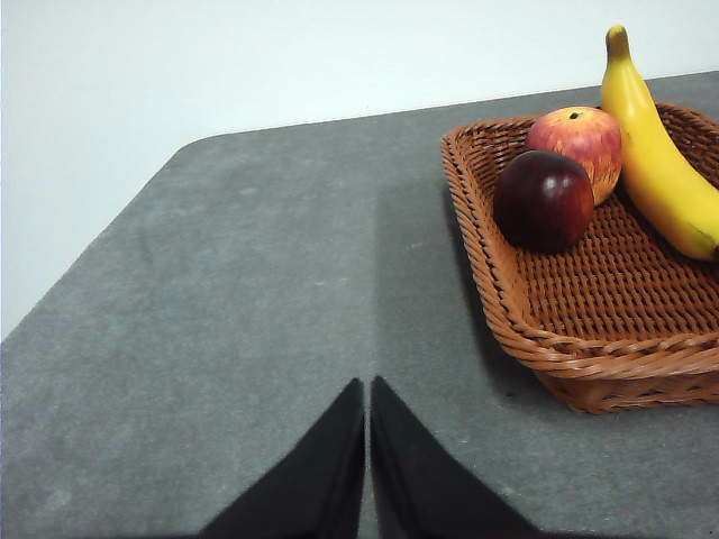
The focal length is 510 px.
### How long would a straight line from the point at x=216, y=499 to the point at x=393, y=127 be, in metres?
around 0.523m

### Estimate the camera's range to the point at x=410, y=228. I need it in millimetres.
around 428mm

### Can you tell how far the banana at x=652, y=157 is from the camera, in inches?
around 14.0in

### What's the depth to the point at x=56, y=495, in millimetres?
around 254mm

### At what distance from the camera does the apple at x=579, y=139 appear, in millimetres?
around 353mm

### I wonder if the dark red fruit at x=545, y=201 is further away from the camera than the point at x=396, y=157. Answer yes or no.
no

